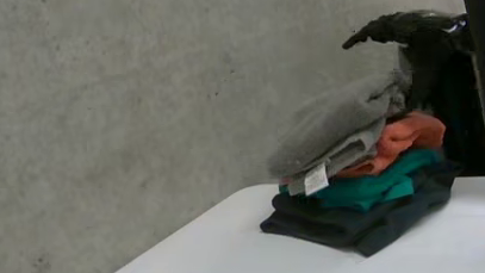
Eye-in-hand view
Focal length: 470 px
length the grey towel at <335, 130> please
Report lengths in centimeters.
I'd put the grey towel at <335, 130> at 21.3cm.
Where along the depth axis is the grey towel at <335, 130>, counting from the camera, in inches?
23.0in from the camera.
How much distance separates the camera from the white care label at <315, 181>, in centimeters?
Close to 61.6cm.
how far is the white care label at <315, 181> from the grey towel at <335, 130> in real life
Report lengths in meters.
I'd say 0.081m.
